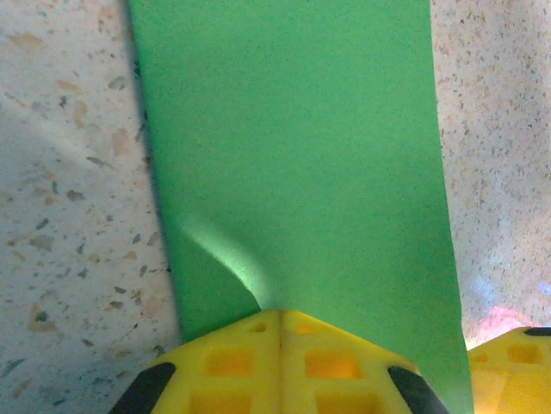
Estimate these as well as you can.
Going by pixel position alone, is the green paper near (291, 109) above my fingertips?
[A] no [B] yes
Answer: [B]
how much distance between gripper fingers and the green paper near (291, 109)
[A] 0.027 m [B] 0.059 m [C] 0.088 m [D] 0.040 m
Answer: [B]
